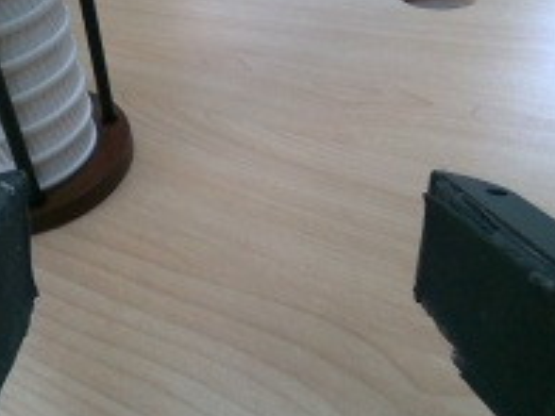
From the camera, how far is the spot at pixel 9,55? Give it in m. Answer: 0.205 m
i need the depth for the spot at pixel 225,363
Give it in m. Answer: 0.206 m
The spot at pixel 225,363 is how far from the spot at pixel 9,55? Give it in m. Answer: 0.131 m
